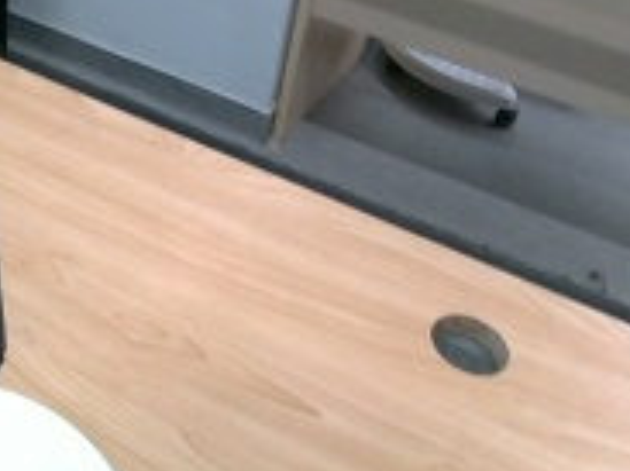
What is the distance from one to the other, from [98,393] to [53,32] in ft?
5.14

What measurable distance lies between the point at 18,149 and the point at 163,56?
1.22 meters

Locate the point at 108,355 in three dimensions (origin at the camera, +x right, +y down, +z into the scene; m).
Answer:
(-0.116, 0.067, 0.414)

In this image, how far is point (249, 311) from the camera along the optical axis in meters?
0.47

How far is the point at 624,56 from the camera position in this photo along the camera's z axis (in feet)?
4.47

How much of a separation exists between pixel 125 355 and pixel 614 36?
47.41 inches

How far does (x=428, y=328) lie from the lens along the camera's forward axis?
490mm

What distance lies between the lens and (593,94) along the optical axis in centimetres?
142.2

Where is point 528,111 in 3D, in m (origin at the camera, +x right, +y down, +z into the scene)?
(0.591, -0.349, 2.121)

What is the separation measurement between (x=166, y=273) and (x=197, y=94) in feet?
4.27

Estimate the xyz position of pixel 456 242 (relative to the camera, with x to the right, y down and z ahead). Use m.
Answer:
(0.290, 0.012, 1.594)

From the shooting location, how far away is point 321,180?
1.66m

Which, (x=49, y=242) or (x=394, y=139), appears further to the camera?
(x=394, y=139)

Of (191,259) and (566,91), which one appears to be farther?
(566,91)

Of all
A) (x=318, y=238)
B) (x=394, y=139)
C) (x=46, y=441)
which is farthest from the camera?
(x=394, y=139)

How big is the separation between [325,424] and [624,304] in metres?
1.29

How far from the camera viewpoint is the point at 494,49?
1440 mm

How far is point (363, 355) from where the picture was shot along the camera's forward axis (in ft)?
1.51

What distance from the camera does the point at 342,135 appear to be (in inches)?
71.51

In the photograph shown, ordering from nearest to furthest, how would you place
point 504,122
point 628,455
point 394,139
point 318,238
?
point 628,455
point 318,238
point 394,139
point 504,122

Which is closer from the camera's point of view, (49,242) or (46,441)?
(46,441)

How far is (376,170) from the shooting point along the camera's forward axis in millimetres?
1736

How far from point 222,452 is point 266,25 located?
1.30m
